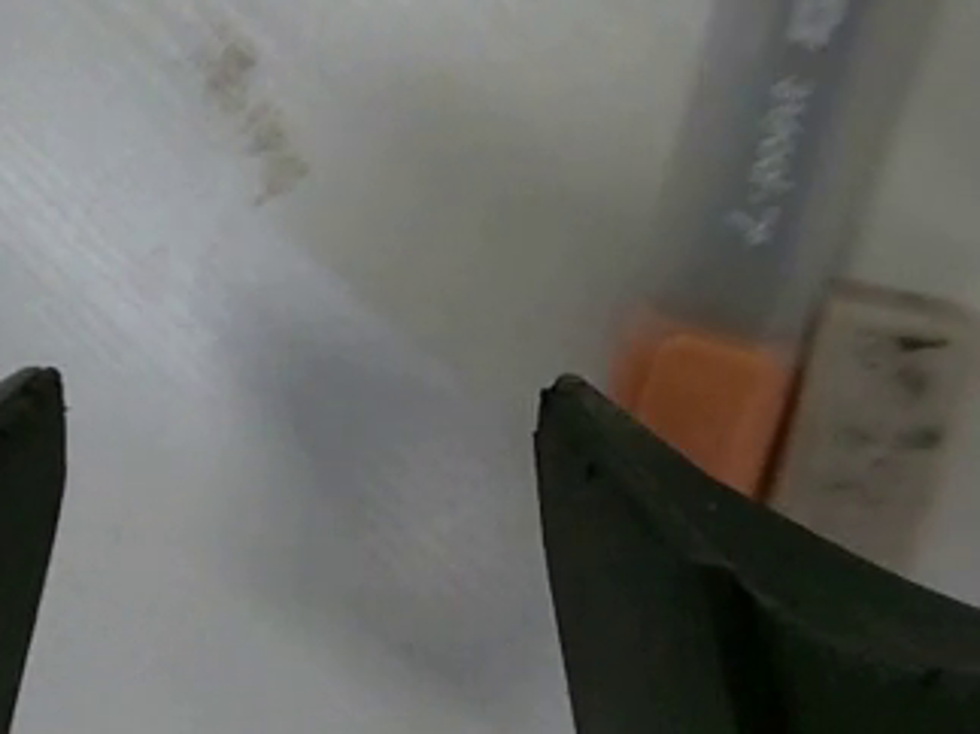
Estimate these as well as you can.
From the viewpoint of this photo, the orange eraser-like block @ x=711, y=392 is 15.6 cm away.
